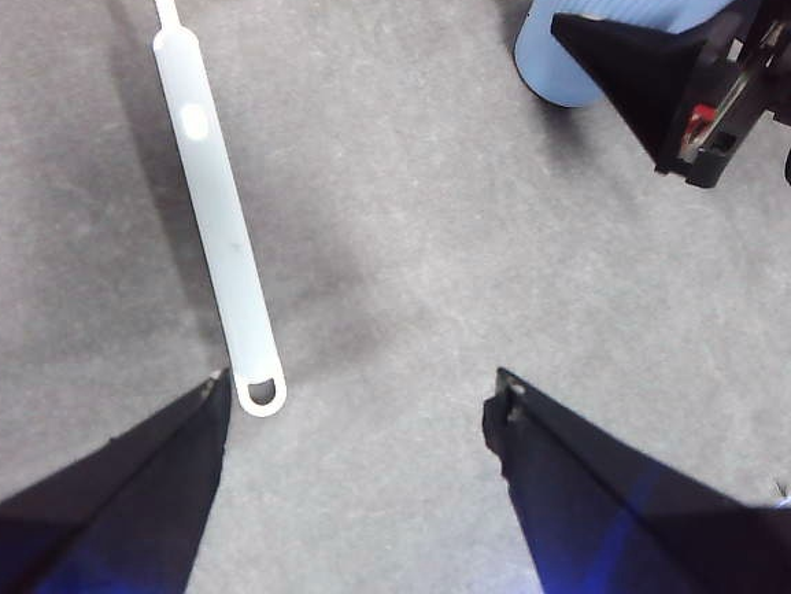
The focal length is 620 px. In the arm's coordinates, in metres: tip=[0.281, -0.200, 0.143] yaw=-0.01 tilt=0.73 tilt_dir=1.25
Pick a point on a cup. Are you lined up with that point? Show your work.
Cup: pixel (599, 6)
Going straight down, the gripper lands at: (276, 435)
Gap right in the picture: about 0.119 m
Gap up in the picture: about 0.173 m
Picture right, in the arm's axes = (cos(yaw), sin(yaw)) = (cos(-0.01), sin(-0.01)) = (1.000, -0.010)
Picture up, in the arm's axes = (-sin(yaw), cos(yaw)) = (0.010, 1.000)
Move = gap right * picture right + gap up * picture up = 0.119 * (1.000, -0.010) + 0.173 * (0.010, 1.000) = (0.121, 0.172) m
Target = tip + move = (0.281, -0.200) + (0.121, 0.172) = (0.402, -0.028) m
Distance to move = sqrt(0.121^2 + 0.172^2) = 0.210 m
Lined up (within 0.02 m)? 0.210 >= 0.02, so no
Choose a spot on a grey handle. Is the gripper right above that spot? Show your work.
Grey handle: pixel (217, 231)
Going straight down, the gripper lands at: (276, 435)
Gap right in the picture: about -0.030 m
Gap up in the picture: about 0.078 m
Picture right, in the arm's axes = (cos(yaw), sin(yaw)) = (cos(-0.01), sin(-0.01)) = (1.000, -0.010)
Picture up, in the arm's axes = (-sin(yaw), cos(yaw)) = (0.010, 1.000)
Move = gap right * picture right + gap up * picture up = -0.030 * (1.000, -0.010) + 0.078 * (0.010, 1.000) = (-0.029, 0.078) m
Target = tip + move = (0.281, -0.200) + (-0.029, 0.078) = (0.252, -0.122) m
Distance to move = sqrt((-0.029)^2 + 0.078^2) = 0.083 m
Lined up (within 0.02 m)? 0.083 >= 0.02, so no
